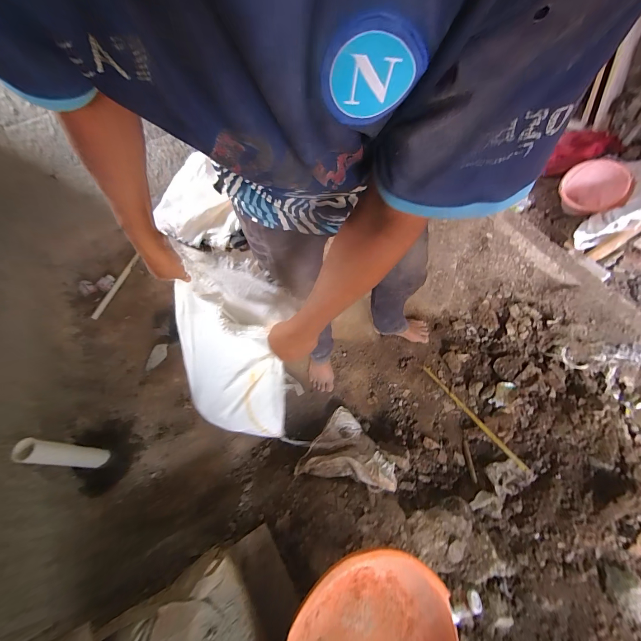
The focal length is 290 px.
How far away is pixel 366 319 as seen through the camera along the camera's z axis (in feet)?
4.133

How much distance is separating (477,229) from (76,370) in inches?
71.73

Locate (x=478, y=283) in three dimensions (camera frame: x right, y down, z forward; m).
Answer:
(0.684, -0.161, 1.248)

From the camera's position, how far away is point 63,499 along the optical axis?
85.6 cm

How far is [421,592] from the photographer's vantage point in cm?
70.3

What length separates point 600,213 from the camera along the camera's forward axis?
1281mm

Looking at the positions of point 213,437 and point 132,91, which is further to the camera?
point 213,437

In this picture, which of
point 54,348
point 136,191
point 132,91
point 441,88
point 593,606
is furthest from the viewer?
point 54,348

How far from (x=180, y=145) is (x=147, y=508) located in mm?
1502

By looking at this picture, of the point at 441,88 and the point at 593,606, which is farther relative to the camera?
the point at 593,606

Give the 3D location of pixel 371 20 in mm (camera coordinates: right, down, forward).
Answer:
(26, -151, 145)

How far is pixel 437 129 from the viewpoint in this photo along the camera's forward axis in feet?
0.621

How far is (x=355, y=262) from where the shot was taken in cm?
34.8

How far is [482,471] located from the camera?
2.959ft

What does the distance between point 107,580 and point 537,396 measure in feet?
4.513

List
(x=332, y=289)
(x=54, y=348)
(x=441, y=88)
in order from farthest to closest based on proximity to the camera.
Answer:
(x=54, y=348), (x=332, y=289), (x=441, y=88)

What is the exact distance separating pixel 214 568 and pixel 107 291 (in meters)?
1.274

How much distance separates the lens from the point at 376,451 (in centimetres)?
92.6

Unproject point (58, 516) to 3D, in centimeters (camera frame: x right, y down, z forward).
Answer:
(-74.0, 55.4, 81.3)

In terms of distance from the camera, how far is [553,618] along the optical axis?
720 mm

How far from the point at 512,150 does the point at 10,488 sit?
1.208 m

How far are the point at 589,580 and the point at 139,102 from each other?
1.287 metres

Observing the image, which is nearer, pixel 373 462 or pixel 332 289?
pixel 332 289
